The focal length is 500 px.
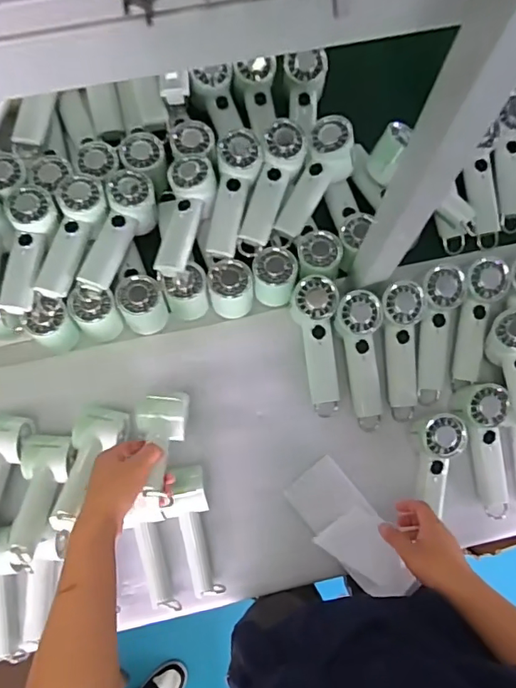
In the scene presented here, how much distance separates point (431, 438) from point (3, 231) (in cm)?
65.9

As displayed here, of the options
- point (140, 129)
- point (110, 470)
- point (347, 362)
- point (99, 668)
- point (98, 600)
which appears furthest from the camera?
point (140, 129)

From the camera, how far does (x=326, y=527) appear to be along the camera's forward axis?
670mm

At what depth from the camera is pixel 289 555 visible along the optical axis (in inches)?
26.09

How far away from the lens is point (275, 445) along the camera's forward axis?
0.718 m

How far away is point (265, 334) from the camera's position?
2.400 feet

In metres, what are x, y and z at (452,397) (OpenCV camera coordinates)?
(0.293, 0.089, 0.743)

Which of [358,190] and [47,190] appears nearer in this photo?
[47,190]

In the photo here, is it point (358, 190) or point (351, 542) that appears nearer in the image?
point (351, 542)

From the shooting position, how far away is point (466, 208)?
2.536ft

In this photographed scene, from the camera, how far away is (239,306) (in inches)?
29.85

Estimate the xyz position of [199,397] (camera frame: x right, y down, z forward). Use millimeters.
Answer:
(-84, 85, 713)

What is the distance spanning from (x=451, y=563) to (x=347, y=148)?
1.901ft

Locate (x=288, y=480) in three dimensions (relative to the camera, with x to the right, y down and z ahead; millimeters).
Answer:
(44, 207, 704)

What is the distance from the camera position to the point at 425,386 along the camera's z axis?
732mm

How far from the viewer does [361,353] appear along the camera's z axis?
0.720m

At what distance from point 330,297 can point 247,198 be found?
184 mm

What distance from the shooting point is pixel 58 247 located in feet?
2.392

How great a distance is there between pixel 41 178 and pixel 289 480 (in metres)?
0.553

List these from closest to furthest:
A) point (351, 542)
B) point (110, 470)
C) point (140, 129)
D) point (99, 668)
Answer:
1. point (99, 668)
2. point (110, 470)
3. point (351, 542)
4. point (140, 129)

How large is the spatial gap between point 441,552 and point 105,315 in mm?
540

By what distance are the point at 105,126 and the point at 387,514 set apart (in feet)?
2.301
